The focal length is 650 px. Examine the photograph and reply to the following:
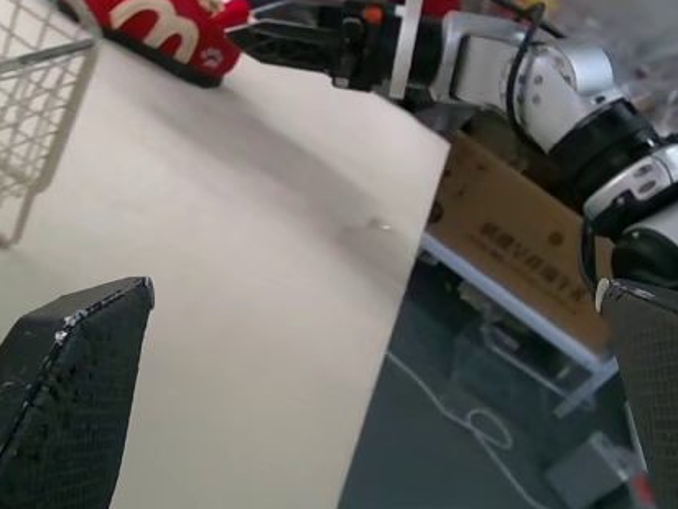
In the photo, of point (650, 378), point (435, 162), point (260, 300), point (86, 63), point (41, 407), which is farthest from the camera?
point (435, 162)

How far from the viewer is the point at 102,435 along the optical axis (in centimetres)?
8.0

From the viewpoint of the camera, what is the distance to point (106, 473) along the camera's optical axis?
0.082 m

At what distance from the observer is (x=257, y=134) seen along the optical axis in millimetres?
491

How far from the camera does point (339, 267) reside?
0.421 meters

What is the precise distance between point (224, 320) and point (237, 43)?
8.24 inches

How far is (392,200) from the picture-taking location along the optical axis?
536 mm

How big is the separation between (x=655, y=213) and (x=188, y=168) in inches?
11.43

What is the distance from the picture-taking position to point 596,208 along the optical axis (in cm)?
42.2

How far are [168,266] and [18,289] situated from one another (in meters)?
0.080

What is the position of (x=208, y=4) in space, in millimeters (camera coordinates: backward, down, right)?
(-481, -189, -99)

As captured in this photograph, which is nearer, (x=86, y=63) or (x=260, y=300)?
(x=86, y=63)

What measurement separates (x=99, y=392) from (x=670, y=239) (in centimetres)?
37.6

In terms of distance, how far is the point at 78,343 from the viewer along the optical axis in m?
0.073

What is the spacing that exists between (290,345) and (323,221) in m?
0.133

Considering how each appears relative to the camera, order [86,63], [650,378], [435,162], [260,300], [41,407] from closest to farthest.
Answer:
1. [41,407]
2. [650,378]
3. [86,63]
4. [260,300]
5. [435,162]

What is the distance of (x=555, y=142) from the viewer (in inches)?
16.95

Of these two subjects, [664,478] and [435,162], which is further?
[435,162]

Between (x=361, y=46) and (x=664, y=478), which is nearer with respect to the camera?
(x=664, y=478)

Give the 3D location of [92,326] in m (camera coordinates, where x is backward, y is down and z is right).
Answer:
(-0.077, 0.009, -0.030)

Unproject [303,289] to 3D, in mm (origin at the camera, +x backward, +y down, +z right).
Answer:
(-383, 20, -21)

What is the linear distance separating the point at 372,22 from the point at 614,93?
0.165m

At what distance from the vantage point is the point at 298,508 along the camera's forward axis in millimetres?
268
